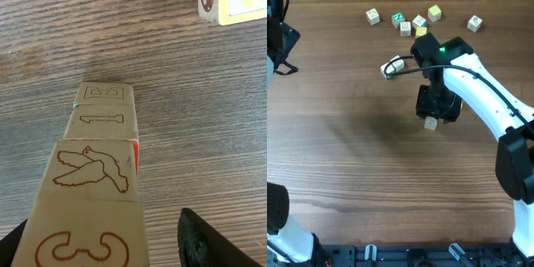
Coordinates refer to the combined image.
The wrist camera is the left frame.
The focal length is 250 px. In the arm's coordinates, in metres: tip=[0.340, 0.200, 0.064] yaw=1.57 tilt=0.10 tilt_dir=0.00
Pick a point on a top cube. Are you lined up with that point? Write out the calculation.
Top cube: at (91, 240)
Where the gripper would land: (116, 123)
Error right in the image: about -0.006 m
Error up in the image: about 0.025 m (measured in the arm's xy plane; from this camera angle, the point appears below the landing spot)
Image right, in the arm's axes = (cos(yaw), sin(yaw)) = (cos(1.57), sin(1.57)) = (0.001, 1.000)
Image up, in the arm's axes = (-sin(yaw), cos(yaw)) = (-1.000, 0.001)
Move = error right * image right + error up * image up = -0.006 * (0.001, 1.000) + 0.025 * (-1.000, 0.001) = (-0.025, -0.006) m
New position = tip + move = (0.340, 0.200) + (-0.025, -0.006) = (0.315, 0.194) m
Length of the move = sqrt((-0.025)^2 + (-0.006)^2) = 0.026 m
Lined up (within 0.02 m)? 0.026 >= 0.02, so no
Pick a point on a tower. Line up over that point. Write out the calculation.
Tower: at (96, 175)
Where the gripper would land: (116, 123)
Error right in the image: about -0.006 m
Error up in the image: about 0.025 m (measured in the arm's xy plane; from this camera angle, the point appears below the landing spot)
Image right, in the arm's axes = (cos(yaw), sin(yaw)) = (cos(1.57), sin(1.57)) = (0.001, 1.000)
Image up, in the arm's axes = (-sin(yaw), cos(yaw)) = (-1.000, 0.001)
Move = error right * image right + error up * image up = -0.006 * (0.001, 1.000) + 0.025 * (-1.000, 0.001) = (-0.025, -0.006) m
New position = tip + move = (0.340, 0.200) + (-0.025, -0.006) = (0.315, 0.194) m
Length of the move = sqrt((-0.025)^2 + (-0.006)^2) = 0.026 m
Already lined up (within 0.02 m)? 0.026 >= 0.02, so no
